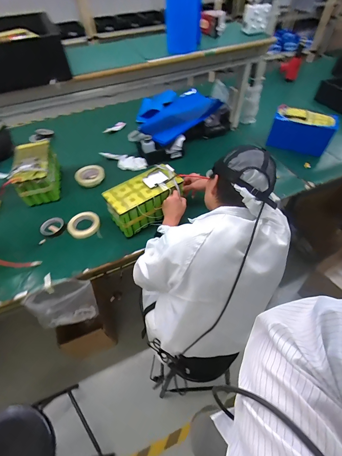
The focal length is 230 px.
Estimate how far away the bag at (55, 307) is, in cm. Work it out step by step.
Endpoints: (22, 305), (92, 286)
Physical span ≈ 26.9 cm
Apparent span = √((92 − 22)² + (305 − 286)²) = 73 px
Depth = focal length × physical span / apparent span = 230 × 26.9 / 73 = 84.8 cm
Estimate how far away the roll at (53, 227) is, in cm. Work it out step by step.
Endpoints: (39, 228), (65, 228)
Physical span ≈ 9.8 cm
Apparent span = 65 − 39 = 26 px
Depth = focal length × physical span / apparent span = 230 × 9.8 / 26 = 86.7 cm
